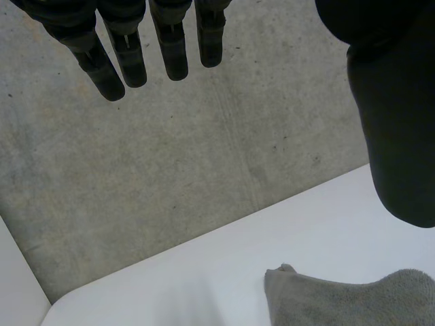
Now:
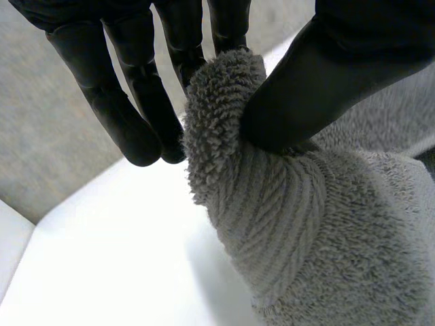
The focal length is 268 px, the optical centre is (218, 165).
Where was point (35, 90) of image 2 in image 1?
[101, 183]
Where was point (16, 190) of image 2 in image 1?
[48, 265]
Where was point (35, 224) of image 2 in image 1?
[51, 303]
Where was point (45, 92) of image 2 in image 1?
[108, 186]
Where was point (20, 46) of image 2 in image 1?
[104, 148]
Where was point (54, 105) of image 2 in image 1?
[110, 198]
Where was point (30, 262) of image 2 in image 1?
out of view
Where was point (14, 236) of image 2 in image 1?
[30, 317]
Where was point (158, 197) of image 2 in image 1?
out of view
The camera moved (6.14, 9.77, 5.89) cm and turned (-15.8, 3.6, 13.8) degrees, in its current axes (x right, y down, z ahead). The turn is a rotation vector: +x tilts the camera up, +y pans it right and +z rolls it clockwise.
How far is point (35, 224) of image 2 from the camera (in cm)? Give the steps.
In image 1: (51, 303)
Lens distortion: small
Corrected for the turn = (51, 303) rotated by (15.8, -3.6, -13.8) degrees = (74, 257)
Parallax in x = 74 - 35 = 39 px
Pixels from centre = 74 - 218 = -144 px
Depth = (focal length * move right - pixels from centre * move ahead) / parallax = (268 * 6.14 - (-144) * 5.89) / 39 = (1645.52 - (-848.16)) / 39 = 2493.68 / 39 = 63.9 cm
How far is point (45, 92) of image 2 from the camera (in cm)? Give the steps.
In image 1: (108, 186)
Lens distortion: small
Corrected for the turn = (108, 186) rotated by (15.8, -3.6, -13.8) degrees = (87, 141)
Parallax in y = 141 - 92 = 49 px
Pixels from centre = 141 - 165 = -24 px
Depth = (focal length * move down - pixels from centre * move ahead) / parallax = (268 * 9.77 - (-24) * 5.89) / 49 = (2618.36 - (-141.36)) / 49 = 2759.72 / 49 = 56.3 cm
